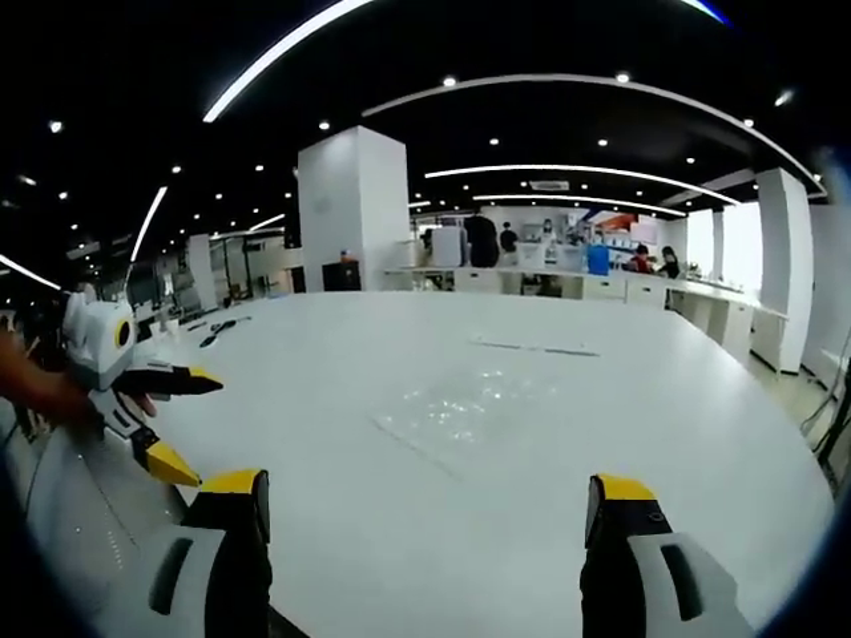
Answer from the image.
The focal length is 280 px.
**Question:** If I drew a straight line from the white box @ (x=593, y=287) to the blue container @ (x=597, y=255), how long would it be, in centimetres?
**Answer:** approximately 29.4 centimetres

